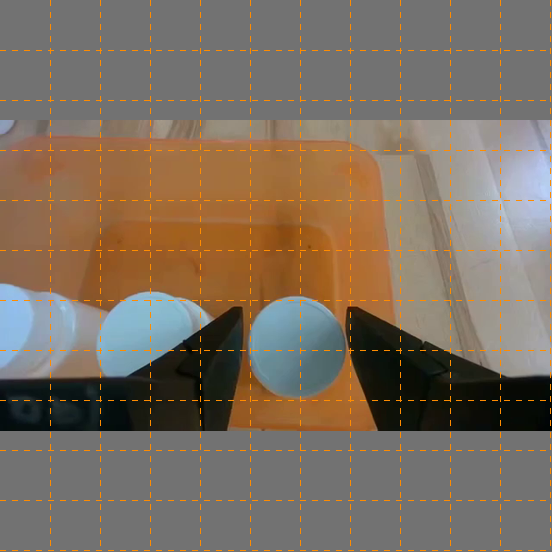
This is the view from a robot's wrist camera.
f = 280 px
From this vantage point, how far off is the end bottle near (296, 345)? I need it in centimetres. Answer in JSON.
{"result_cm": 10.0}
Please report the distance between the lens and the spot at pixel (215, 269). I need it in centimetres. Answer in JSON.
{"result_cm": 18.7}
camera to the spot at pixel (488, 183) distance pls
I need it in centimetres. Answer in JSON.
{"result_cm": 20.8}
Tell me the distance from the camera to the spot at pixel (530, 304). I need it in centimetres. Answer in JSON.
{"result_cm": 17.7}
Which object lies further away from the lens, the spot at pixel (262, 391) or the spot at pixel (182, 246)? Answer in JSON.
{"result": "spot at pixel (182, 246)"}
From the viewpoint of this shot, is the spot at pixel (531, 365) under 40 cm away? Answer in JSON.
{"result": true}
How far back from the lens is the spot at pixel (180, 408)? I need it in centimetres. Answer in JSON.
{"result_cm": 4.9}
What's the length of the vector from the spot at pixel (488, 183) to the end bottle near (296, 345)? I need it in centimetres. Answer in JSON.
{"result_cm": 21.0}
